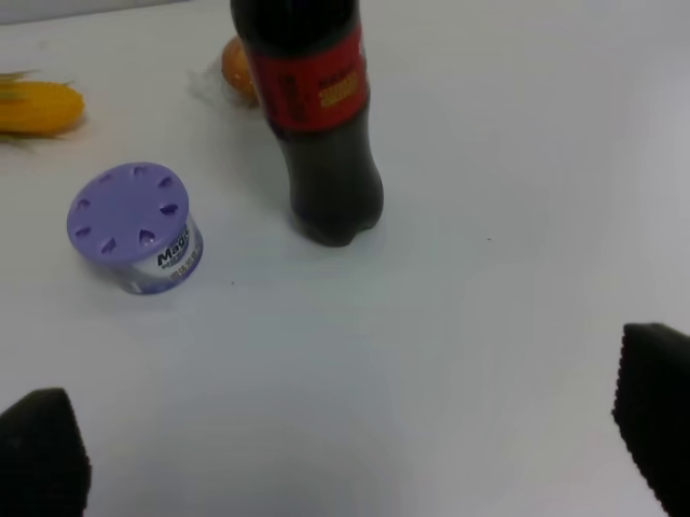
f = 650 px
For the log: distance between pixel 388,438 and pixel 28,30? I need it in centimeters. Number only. 52.8
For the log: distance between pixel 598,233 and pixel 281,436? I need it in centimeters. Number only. 24.6
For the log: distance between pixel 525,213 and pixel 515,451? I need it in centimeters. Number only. 17.0
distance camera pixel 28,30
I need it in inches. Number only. 24.8
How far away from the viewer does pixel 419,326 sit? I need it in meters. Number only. 0.411
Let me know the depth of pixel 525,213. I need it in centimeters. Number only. 45.3
